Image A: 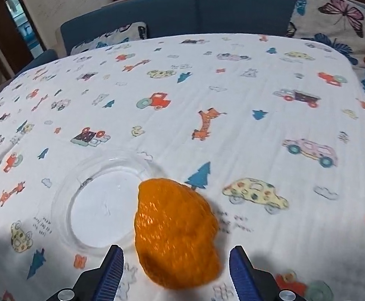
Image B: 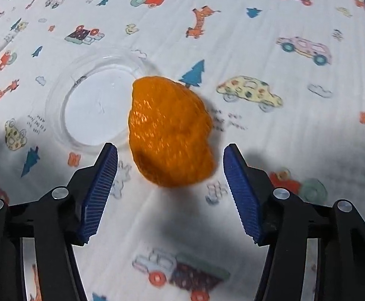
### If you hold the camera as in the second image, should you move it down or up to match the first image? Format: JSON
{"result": "up"}

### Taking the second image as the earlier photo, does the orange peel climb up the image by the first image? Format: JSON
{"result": "no"}

